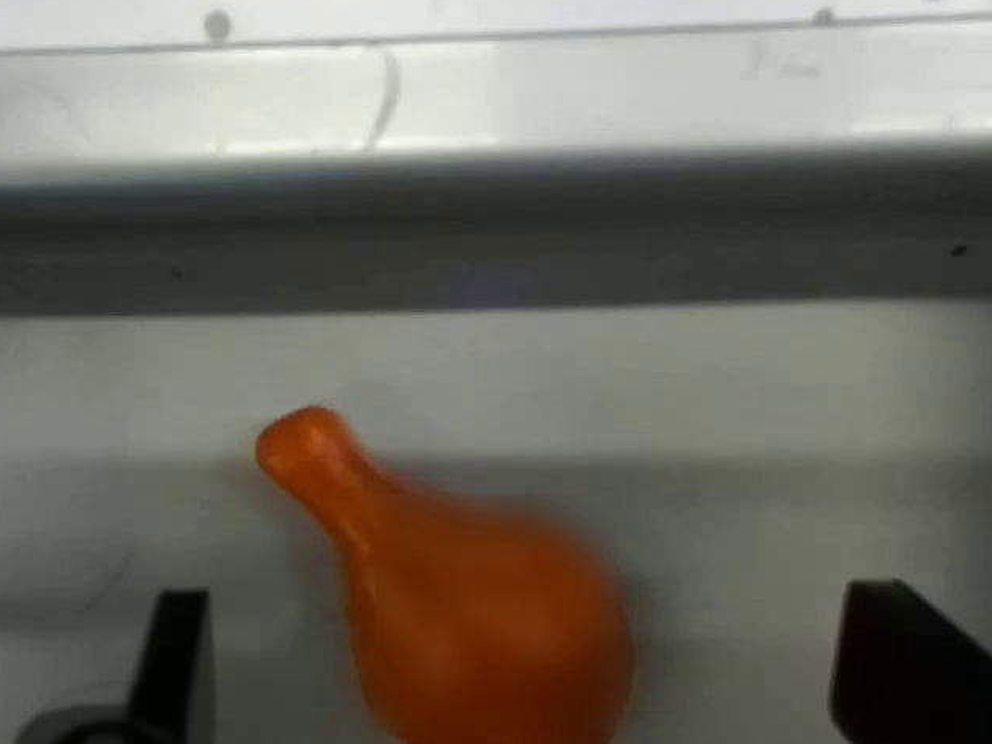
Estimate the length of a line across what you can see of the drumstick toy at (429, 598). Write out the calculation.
True size ≈ 3.7 cm
Edge pixels: (372, 715), (478, 500)
Size in pixels = √((478 - 372)² + (715 - 500)²) = 240 px
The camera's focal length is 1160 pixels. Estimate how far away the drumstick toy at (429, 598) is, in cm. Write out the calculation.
Distance from the camera = focal length × true size / size in pixels = 1160 × 3.7 / 240 = 17.9 cm
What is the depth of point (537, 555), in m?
0.175
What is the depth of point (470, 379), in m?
0.197
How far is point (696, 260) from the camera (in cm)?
19.0
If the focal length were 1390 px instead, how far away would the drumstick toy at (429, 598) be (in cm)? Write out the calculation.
Distance from the camera = focal length × true size / size in pixels = 1390 × 3.7 / 240 = 21.4 cm
